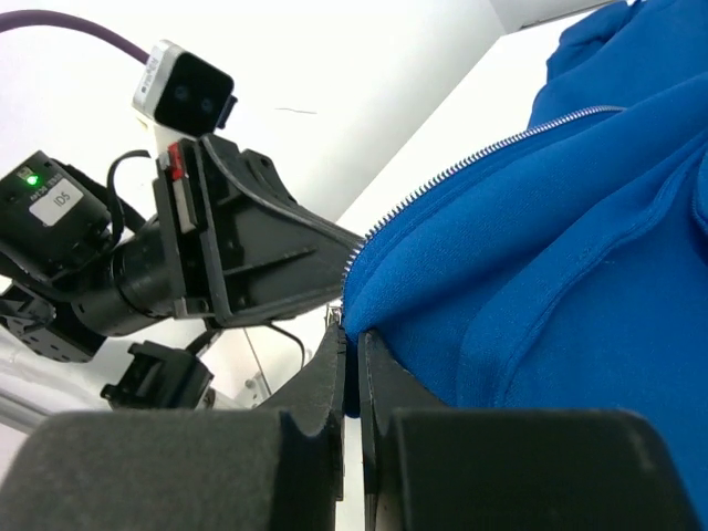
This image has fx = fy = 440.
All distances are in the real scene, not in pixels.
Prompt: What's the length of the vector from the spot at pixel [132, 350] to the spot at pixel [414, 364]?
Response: 37.4 centimeters

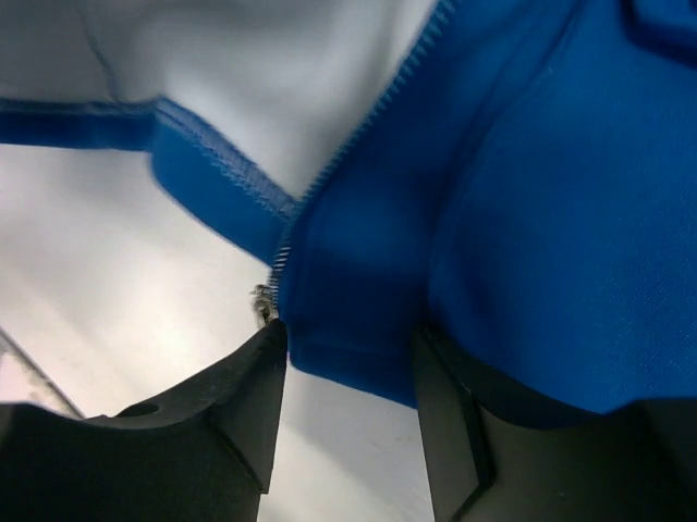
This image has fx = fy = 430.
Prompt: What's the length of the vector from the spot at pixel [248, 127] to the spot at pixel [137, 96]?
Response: 6.9 centimeters

